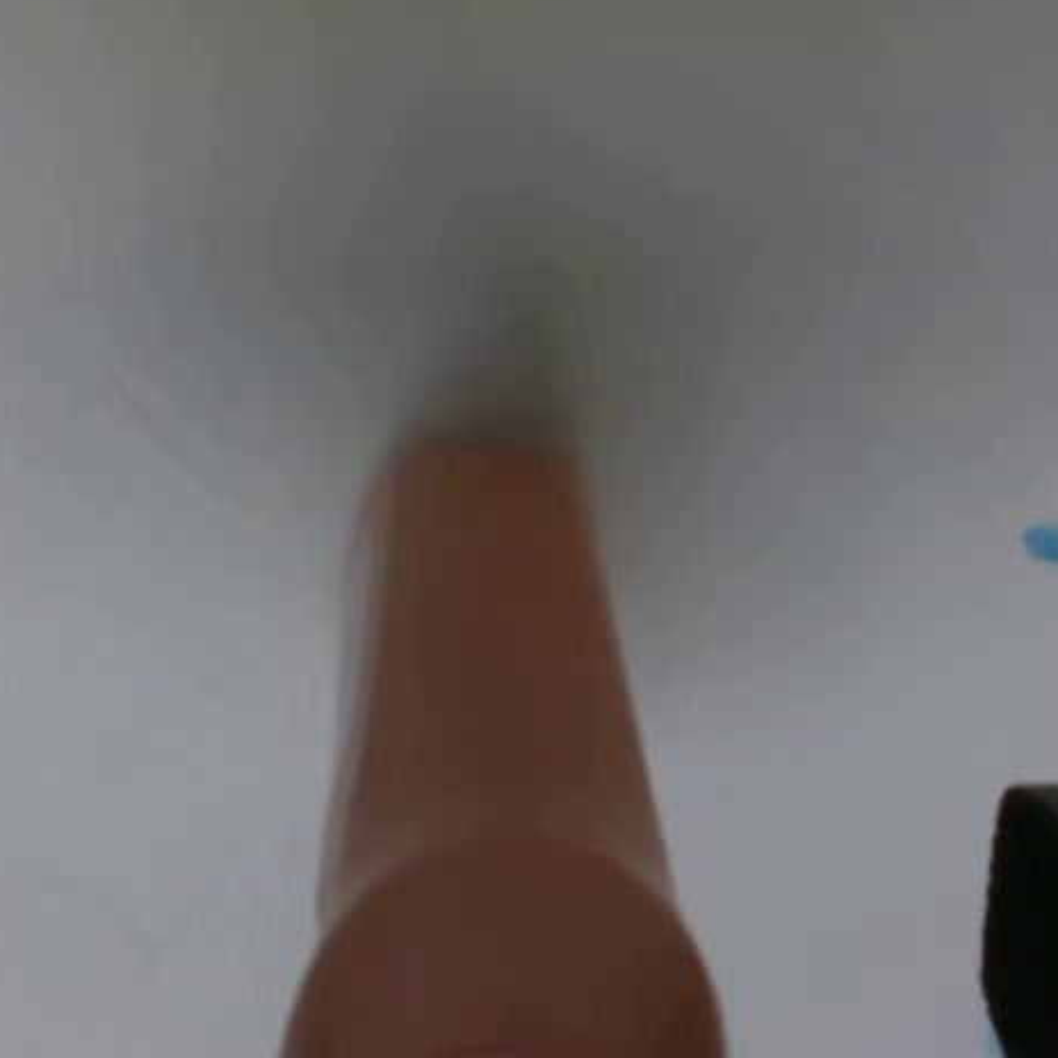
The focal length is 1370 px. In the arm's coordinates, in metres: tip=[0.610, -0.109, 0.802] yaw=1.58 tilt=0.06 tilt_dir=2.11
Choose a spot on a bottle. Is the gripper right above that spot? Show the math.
Bottle: pixel (482, 717)
Spot straight below the gripper: (434, 574)
Error right in the picture: about 0.000 m
Error up in the picture: about 0.017 m, ignoring height (the point only appears below the landing spot because of the viewpoint)
Picture right, in the arm's axes = (cos(yaw), sin(yaw)) = (cos(1.58), sin(1.58)) = (-0.009, 1.000)
Picture up, in the arm's axes = (-sin(yaw), cos(yaw)) = (-1.000, -0.009)
Move = error right * picture right + error up * picture up = 0.000 * (-0.009, 1.000) + 0.017 * (-1.000, -0.009) = (-0.017, 0.000) m
Target = tip + move = (0.610, -0.109) + (-0.017, 0.000) = (0.593, -0.109) m
Length of the move = sqrt((-0.017)^2 + 0.000^2) = 0.017 m
Lined up (within 0.02 m)? 0.017 < 0.02, so yes
